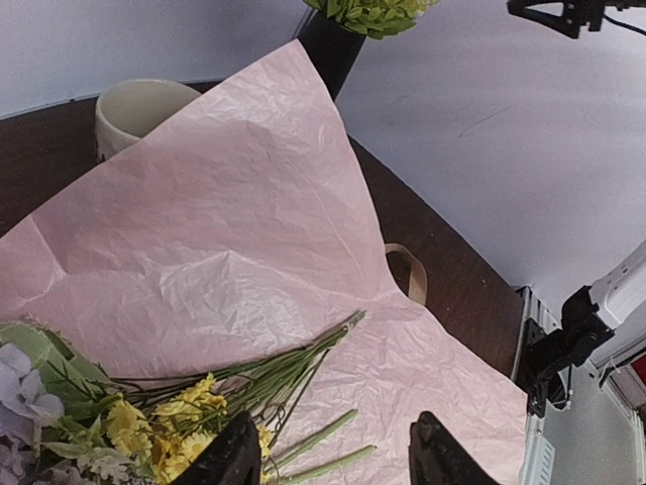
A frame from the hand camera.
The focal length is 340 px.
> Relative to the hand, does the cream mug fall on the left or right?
left
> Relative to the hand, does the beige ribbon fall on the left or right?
right
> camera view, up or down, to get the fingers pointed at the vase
up
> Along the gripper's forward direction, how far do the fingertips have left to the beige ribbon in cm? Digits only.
32.9
